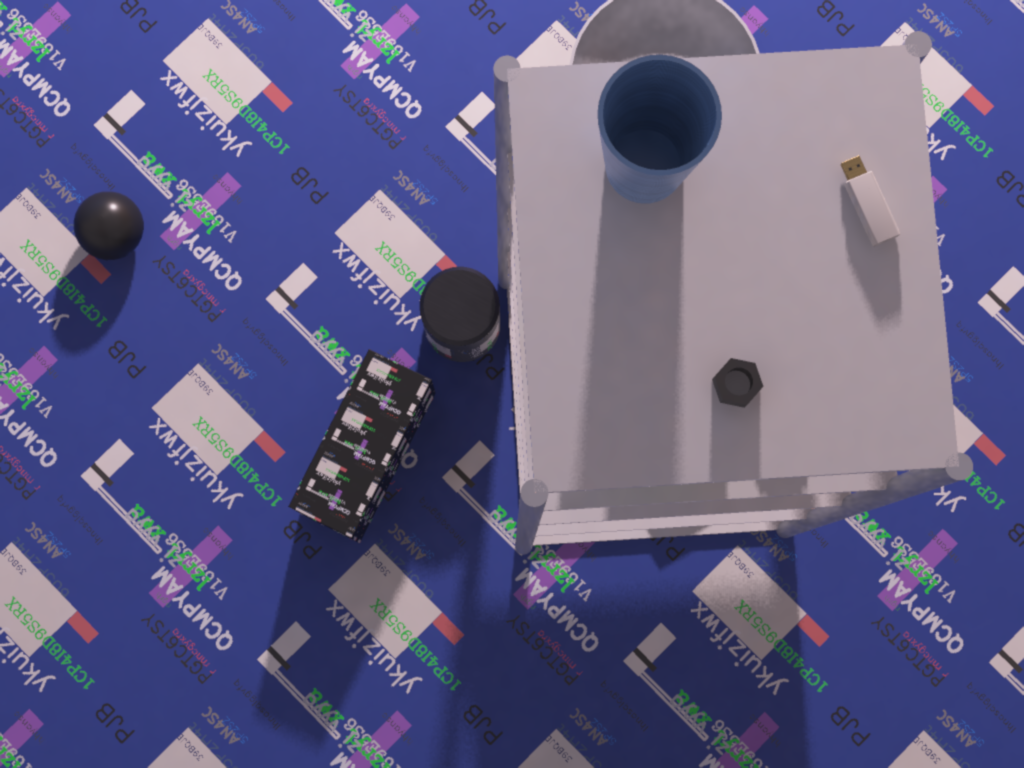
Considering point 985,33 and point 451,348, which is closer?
point 451,348

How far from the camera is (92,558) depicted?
5.672 feet

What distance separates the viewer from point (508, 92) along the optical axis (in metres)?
1.102

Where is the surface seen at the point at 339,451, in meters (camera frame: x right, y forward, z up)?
(-0.158, 1.648, -0.062)

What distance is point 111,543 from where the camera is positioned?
173.1 centimetres

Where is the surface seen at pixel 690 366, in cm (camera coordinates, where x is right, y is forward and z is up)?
(10.7, 107.5, 1.0)

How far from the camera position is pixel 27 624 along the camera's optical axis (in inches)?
67.73

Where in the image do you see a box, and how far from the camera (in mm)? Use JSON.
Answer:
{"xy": [363, 446], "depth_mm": 1649}

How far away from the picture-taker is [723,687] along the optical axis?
67.49 inches

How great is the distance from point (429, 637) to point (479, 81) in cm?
55.1

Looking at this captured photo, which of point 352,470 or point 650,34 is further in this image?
point 650,34

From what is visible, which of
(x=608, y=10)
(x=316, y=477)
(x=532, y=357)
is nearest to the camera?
(x=532, y=357)

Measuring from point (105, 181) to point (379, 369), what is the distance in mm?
358

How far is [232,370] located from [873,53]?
84.0 cm

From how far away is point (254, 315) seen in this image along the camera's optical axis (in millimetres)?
1762

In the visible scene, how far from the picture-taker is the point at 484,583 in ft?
5.666

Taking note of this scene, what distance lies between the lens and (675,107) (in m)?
1.045

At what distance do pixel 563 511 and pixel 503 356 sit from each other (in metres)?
0.386

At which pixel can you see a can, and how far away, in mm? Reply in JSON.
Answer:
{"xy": [460, 313], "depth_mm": 1651}
